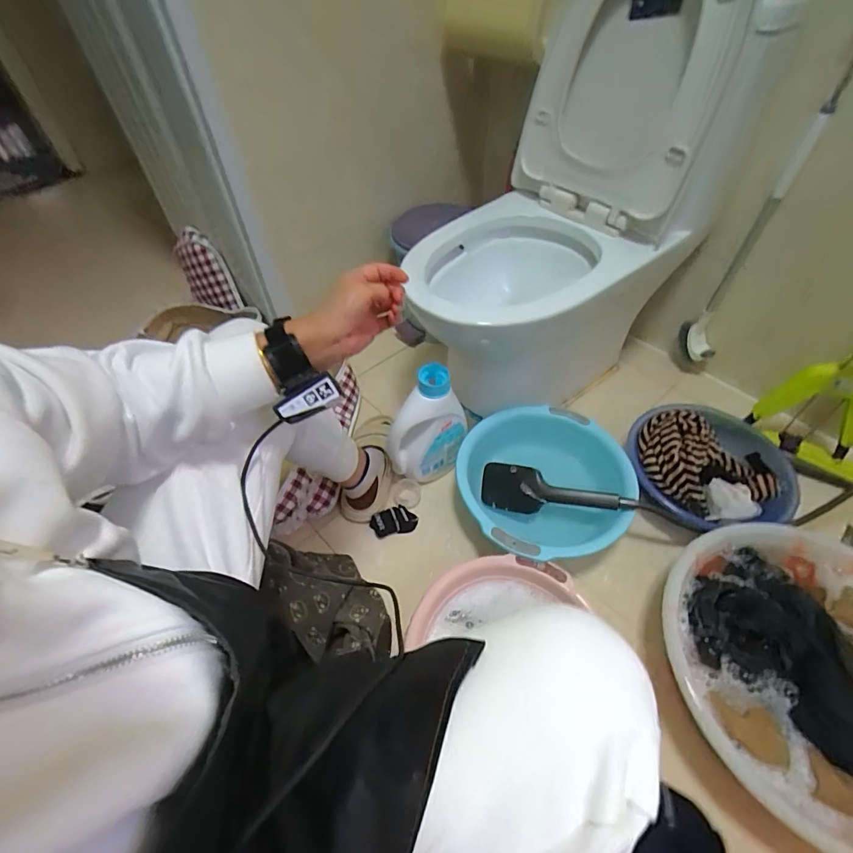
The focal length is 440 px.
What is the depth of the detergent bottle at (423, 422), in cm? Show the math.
Edges: (446, 367), (403, 477)
Physical size ≈ 22.3 cm
Size in pixels = √((446 − 403)² + (477 − 367)²) = 118 px
Distance from the camera = focal length × physical size / size in pixels = 440 × 22.3 / 118 = 83.2 cm
